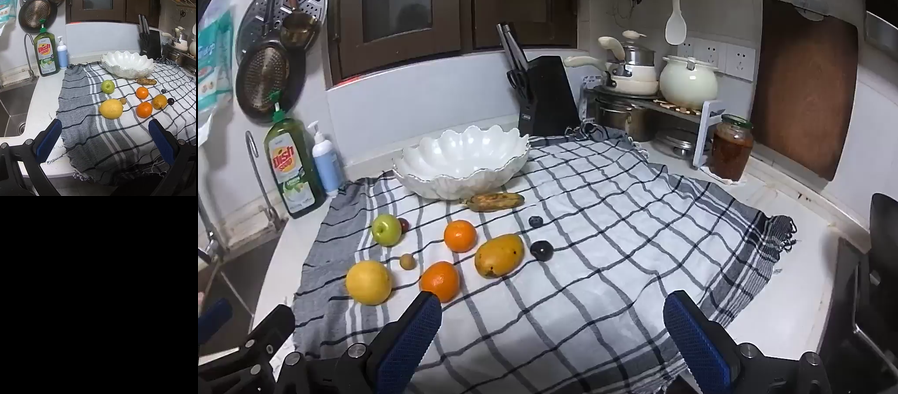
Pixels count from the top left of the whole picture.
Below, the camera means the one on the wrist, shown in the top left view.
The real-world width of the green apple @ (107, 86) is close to 4.9 centimetres.
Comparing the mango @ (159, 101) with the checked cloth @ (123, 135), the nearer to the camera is the checked cloth.
